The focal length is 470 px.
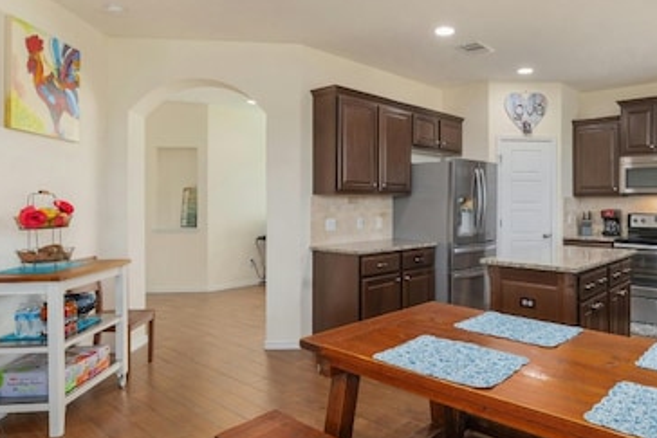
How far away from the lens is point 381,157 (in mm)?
4455

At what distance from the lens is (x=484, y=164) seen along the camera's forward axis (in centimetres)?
479

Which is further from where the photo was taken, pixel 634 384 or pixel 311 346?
pixel 311 346

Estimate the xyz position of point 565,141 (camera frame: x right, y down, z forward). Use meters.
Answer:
(2.96, -0.97, 5.32)

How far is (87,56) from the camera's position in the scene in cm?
408

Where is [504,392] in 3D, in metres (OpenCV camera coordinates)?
(0.52, 0.50, 1.30)

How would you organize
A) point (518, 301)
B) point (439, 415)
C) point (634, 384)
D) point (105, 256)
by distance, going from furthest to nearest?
point (105, 256)
point (518, 301)
point (439, 415)
point (634, 384)

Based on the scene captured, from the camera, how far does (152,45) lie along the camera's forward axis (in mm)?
4336

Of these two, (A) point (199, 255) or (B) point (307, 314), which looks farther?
(A) point (199, 255)

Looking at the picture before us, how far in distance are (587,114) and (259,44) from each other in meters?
4.20

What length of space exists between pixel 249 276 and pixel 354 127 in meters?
4.14

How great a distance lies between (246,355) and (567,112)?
14.9 ft

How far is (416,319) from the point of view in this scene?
2.14 m

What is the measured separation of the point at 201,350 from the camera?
14.5 ft

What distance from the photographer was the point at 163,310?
609 centimetres

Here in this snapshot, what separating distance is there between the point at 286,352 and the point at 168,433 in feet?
4.77

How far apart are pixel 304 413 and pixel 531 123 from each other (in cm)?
418

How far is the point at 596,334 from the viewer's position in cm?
176

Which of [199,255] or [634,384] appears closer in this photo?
[634,384]

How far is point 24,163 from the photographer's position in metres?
3.43

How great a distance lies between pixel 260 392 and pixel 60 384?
1.14m

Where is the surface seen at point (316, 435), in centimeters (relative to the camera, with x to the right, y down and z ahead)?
(-2, 79, 178)

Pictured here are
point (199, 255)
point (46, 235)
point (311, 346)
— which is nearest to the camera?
point (311, 346)
